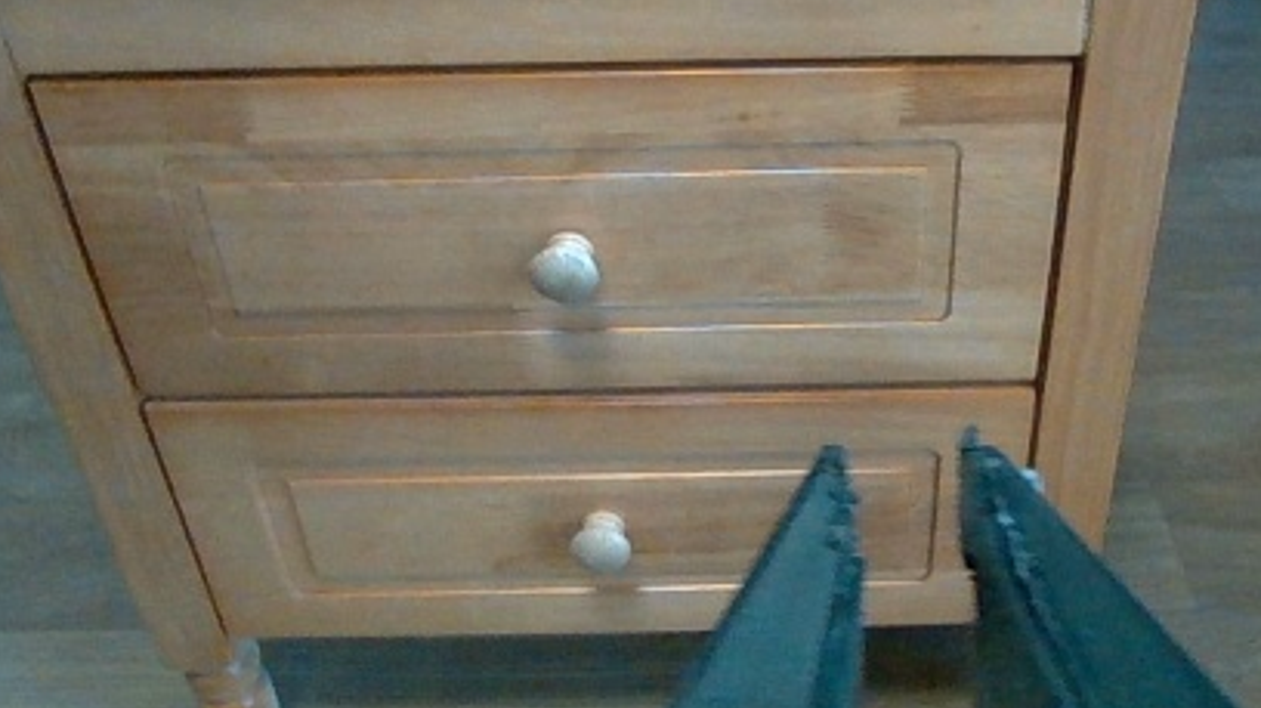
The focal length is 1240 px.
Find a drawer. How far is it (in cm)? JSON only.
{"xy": [789, 224], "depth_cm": 46.4}
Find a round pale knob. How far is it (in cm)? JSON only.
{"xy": [604, 548], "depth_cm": 53.0}
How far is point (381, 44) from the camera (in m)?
0.423
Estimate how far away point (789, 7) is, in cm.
41.8
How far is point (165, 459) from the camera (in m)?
0.520
